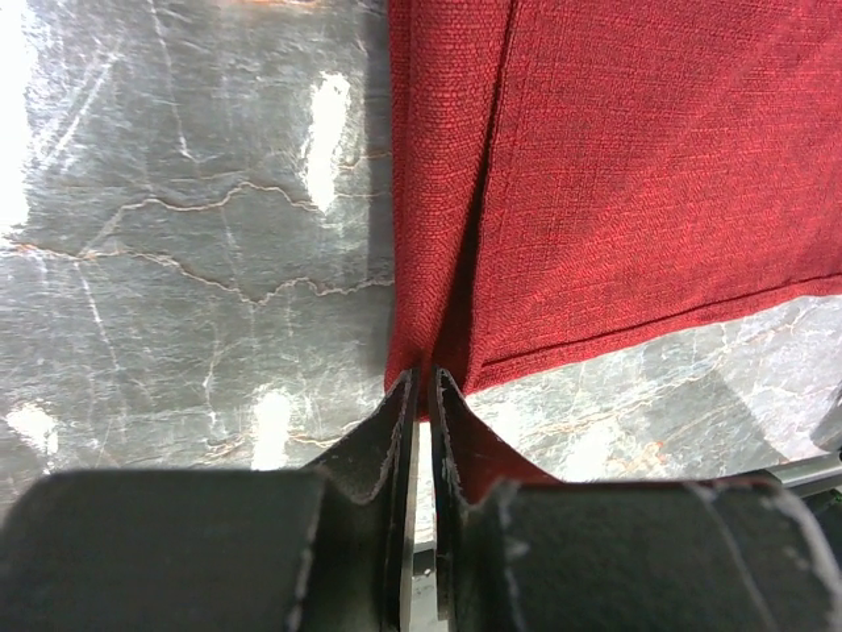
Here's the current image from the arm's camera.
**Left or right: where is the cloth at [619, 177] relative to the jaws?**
right

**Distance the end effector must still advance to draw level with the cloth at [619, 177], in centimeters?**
approximately 5.2 centimeters

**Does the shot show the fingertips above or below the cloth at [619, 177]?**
below

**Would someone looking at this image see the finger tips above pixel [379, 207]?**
no

